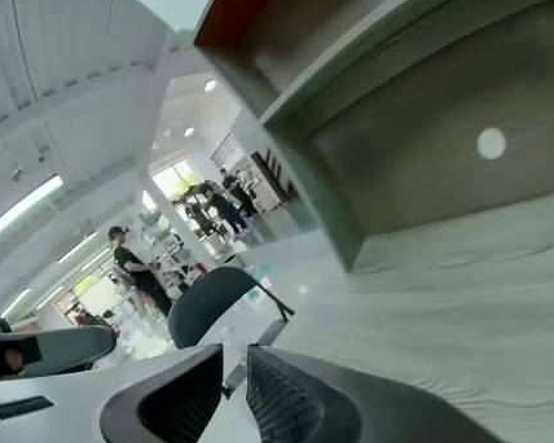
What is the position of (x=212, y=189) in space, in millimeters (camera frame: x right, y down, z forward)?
(-1308, -682, 3909)

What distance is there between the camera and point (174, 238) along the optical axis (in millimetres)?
3755

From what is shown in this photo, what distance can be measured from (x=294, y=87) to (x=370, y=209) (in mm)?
299

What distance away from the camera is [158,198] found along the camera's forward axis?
336.9 centimetres

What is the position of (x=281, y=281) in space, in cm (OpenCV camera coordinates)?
(6.4, 68.3, 217.9)

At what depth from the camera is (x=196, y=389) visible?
60 millimetres

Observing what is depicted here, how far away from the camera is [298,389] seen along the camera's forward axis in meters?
0.059

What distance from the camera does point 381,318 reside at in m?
0.246

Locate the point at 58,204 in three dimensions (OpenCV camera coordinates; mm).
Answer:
(-3366, -415, 1935)

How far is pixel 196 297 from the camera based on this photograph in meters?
0.728

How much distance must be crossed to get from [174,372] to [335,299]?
0.324 metres

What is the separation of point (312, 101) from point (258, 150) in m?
4.443

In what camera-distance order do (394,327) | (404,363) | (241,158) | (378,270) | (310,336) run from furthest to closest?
(241,158) → (378,270) → (310,336) → (394,327) → (404,363)

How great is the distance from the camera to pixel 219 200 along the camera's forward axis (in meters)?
3.977

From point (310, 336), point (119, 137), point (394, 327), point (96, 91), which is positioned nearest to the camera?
point (394, 327)

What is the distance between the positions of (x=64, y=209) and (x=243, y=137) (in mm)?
3930

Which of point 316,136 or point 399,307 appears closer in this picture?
point 399,307

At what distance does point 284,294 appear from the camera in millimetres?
1912

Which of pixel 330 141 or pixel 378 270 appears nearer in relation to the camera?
pixel 378 270

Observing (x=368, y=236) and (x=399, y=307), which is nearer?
(x=399, y=307)

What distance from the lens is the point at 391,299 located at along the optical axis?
0.264 metres

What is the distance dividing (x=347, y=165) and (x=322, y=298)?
27.9 centimetres

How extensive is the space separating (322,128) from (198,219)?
406.3 cm
